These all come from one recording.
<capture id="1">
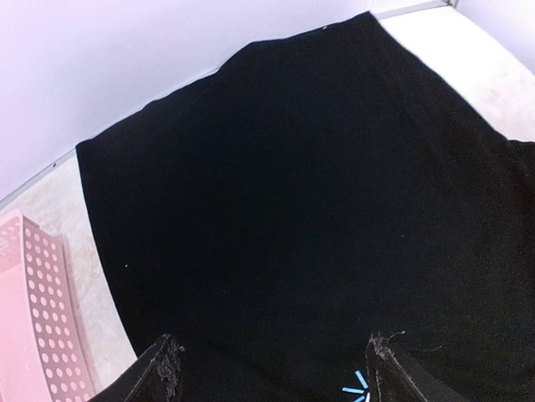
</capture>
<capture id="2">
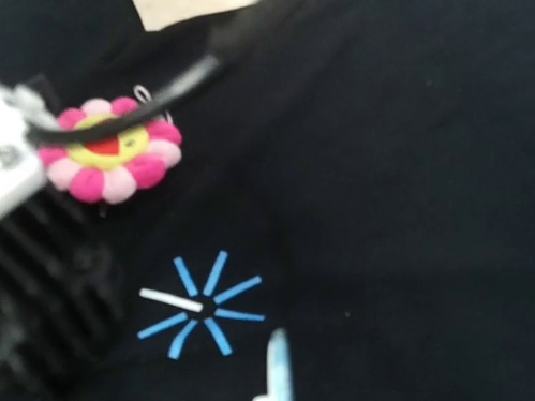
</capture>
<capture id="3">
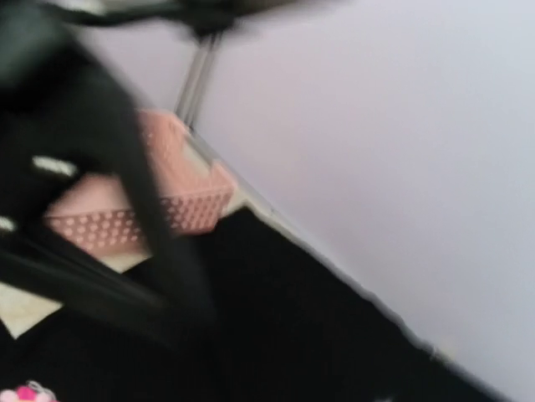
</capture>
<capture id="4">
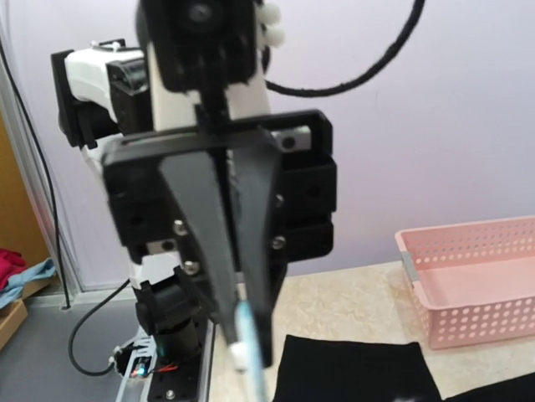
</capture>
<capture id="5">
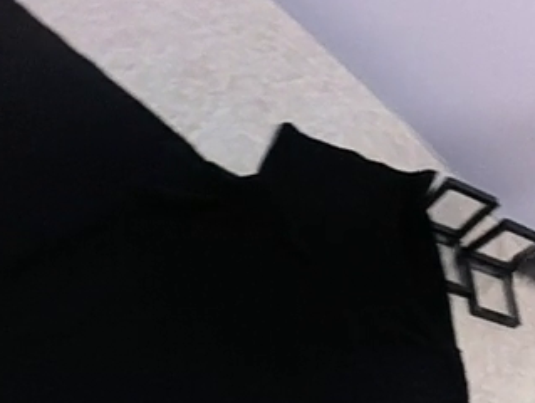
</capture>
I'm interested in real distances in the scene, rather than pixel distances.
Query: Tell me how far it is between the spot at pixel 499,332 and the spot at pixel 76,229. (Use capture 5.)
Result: 423 mm.
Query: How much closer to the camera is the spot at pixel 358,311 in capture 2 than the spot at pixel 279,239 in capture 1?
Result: 79 mm.
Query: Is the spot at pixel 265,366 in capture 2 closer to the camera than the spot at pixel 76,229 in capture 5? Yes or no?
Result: Yes.
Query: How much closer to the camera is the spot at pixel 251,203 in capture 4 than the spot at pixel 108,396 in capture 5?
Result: 209 mm.
